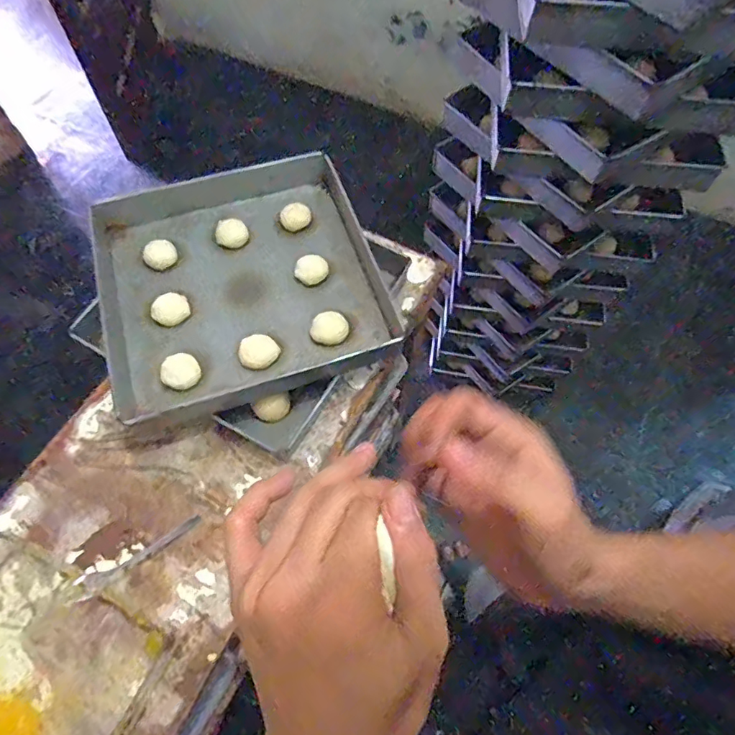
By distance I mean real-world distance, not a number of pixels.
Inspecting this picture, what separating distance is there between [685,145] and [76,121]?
2.534m

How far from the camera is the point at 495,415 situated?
0.298 meters

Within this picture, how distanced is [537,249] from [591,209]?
16.8 centimetres

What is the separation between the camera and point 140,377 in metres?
0.751

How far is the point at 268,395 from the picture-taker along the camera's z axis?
781mm

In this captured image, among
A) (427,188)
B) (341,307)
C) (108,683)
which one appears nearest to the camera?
(108,683)

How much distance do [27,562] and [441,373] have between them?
4.033 ft

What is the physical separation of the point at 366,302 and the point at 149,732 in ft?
2.156

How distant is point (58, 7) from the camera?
1657mm

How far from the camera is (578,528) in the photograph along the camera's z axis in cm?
26.9

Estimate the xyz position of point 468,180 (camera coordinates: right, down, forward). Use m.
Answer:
(0.240, -0.444, 1.188)

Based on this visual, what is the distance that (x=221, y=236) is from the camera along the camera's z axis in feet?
2.809

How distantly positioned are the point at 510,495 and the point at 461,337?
1266mm

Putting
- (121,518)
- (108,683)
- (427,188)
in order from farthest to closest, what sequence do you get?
(427,188) > (121,518) > (108,683)

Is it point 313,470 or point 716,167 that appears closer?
point 313,470

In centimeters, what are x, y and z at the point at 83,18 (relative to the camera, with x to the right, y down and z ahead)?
(-95.5, -117.5, 168.6)

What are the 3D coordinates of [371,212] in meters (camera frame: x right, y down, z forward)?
(0.012, -0.458, 1.480)

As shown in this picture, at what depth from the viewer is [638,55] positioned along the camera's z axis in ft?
2.408

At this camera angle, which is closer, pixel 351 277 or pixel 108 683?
pixel 108 683

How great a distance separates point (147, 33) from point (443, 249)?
139.0 centimetres

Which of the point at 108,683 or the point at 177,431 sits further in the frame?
the point at 177,431

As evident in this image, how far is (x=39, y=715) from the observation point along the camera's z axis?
60.9 centimetres

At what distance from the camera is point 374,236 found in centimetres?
93.7
